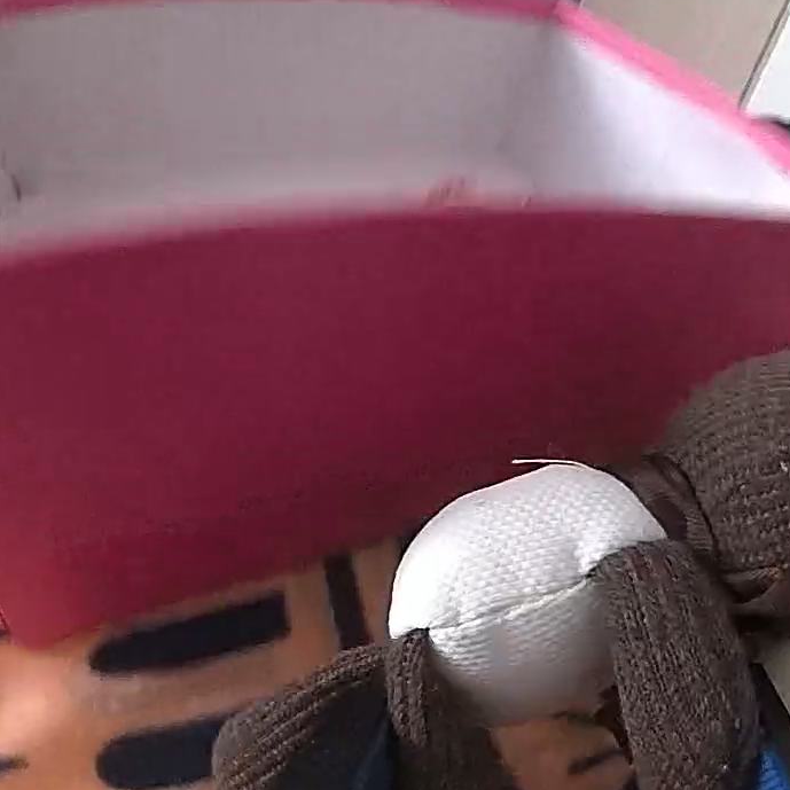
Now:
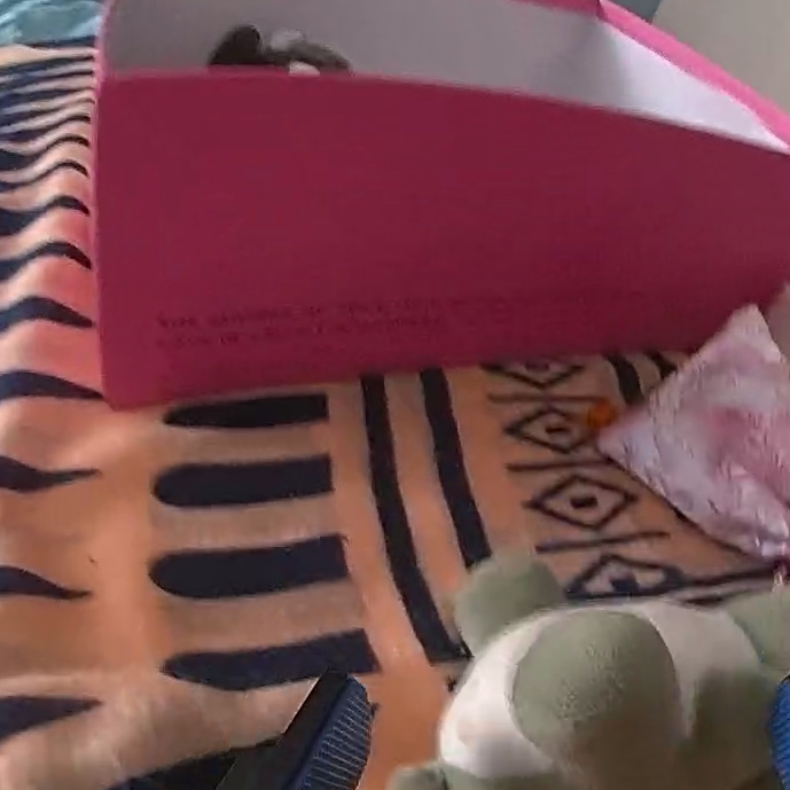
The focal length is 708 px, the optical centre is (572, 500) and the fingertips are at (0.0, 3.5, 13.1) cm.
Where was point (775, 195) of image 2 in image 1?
out of view
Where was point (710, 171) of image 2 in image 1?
[739, 257]
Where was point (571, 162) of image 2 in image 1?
[569, 281]
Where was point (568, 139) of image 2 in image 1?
[565, 253]
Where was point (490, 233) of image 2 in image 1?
[465, 381]
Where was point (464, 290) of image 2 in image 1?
[439, 447]
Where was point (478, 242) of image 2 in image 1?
[451, 394]
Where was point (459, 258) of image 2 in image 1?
[427, 416]
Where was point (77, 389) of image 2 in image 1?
out of view
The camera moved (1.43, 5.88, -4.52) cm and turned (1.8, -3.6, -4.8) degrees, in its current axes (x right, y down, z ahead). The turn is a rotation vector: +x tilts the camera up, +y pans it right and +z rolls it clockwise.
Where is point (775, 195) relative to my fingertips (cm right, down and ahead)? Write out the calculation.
In image 1: out of view, so can't triangulate
Estimated depth ≈ 25.5 cm
Right of the camera ≈ 8.1 cm
Down from the camera ≈ -12.2 cm
From the fingertips = (right, down, depth) - fingertips = (8.1, -12.2, 25.5) - (0.0, 3.5, 13.1) = (8.1, -15.7, 12.4) cm
Between the fingers? no
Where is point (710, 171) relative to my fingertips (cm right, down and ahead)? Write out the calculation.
In image 1: (739, 257)
Lens distortion: too large to triangulate
Estimated depth ≈ 22.9 cm
Right of the camera ≈ 4.9 cm
Down from the camera ≈ -11.7 cm
From the fingertips = (right, down, depth) - fingertips = (4.9, -11.7, 22.9) - (0.0, 3.5, 13.1) = (4.9, -15.2, 9.8) cm
Between the fingers? no
